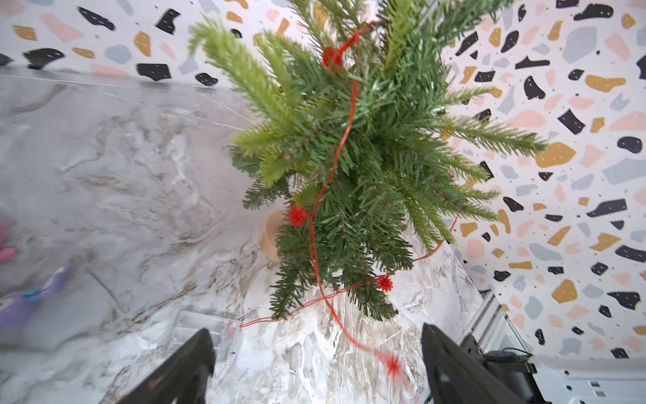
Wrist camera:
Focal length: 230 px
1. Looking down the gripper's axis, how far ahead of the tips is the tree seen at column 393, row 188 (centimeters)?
The tree seen at column 393, row 188: 10.9 cm.
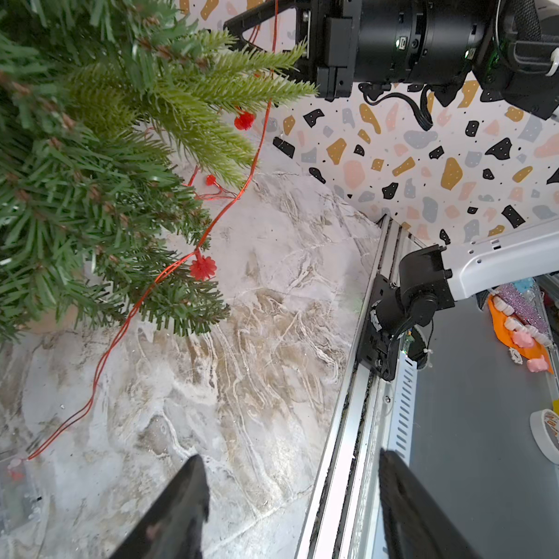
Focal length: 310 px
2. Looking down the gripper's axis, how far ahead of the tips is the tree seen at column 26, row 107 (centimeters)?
The tree seen at column 26, row 107: 6.5 cm.
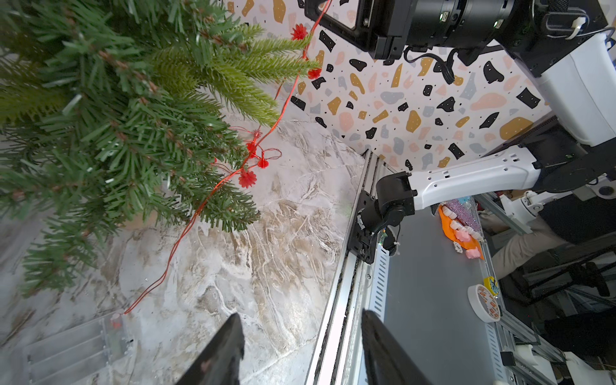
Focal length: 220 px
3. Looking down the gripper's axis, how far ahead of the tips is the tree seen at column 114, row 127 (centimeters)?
The tree seen at column 114, row 127: 9.3 cm.
